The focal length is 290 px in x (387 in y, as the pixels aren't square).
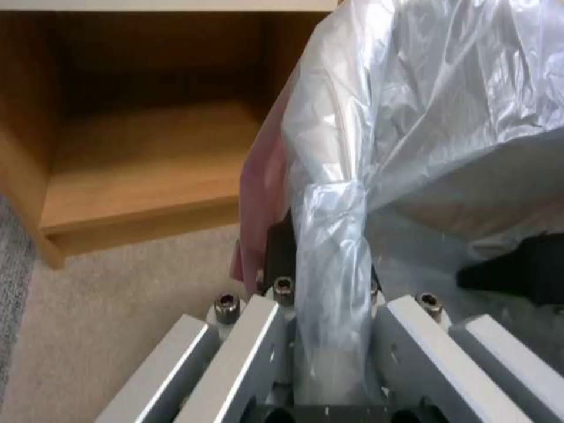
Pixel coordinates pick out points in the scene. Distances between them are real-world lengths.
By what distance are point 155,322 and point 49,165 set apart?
0.752 ft

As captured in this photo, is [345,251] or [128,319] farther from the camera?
[128,319]

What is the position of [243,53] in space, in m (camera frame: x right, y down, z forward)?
(-0.084, -0.255, 0.621)

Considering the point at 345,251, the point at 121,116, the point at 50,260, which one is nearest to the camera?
the point at 345,251

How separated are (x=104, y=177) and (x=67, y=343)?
0.174 metres

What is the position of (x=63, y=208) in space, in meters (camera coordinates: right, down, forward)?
(-0.295, -0.001, 0.382)

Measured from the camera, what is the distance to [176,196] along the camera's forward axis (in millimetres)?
421

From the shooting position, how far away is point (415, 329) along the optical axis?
7.7cm

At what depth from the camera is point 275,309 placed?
3.38 inches

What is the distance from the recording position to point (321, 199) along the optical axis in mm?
97

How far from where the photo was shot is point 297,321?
94 millimetres

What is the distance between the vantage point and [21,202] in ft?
1.103

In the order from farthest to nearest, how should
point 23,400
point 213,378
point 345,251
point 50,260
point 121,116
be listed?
1. point 121,116
2. point 50,260
3. point 23,400
4. point 345,251
5. point 213,378

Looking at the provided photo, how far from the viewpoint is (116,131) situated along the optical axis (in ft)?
1.553

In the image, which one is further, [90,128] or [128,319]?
[90,128]

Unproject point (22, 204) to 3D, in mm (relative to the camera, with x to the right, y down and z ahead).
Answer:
(-310, -5, 338)

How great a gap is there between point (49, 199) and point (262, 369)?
440 millimetres

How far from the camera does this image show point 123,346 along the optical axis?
37.2 centimetres

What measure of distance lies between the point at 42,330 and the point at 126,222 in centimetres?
14.3

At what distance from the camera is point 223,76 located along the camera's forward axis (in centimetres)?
60.0

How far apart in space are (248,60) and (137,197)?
13.73 inches

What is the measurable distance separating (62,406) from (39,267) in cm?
16.2

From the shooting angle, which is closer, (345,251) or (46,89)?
(345,251)
